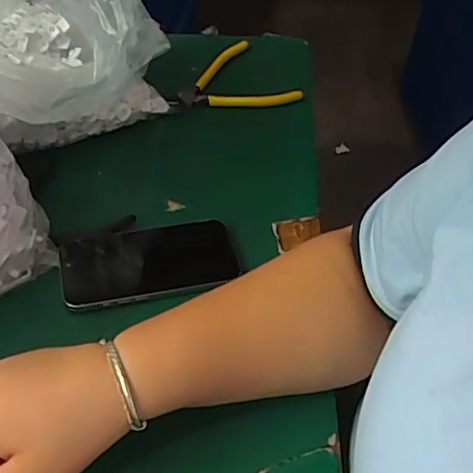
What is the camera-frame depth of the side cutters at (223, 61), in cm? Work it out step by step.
Edges: (165, 98), (304, 93)
True size across the line of sight ≈ 16.1 cm
Size in the image = sqrt((304 - 165)^2 + (98 - 93)^2) = 139 px
Focal length ≈ 560 px
Depth = focal length * true size / size in the image = 560 * 16.1 / 139 = 64.9 cm
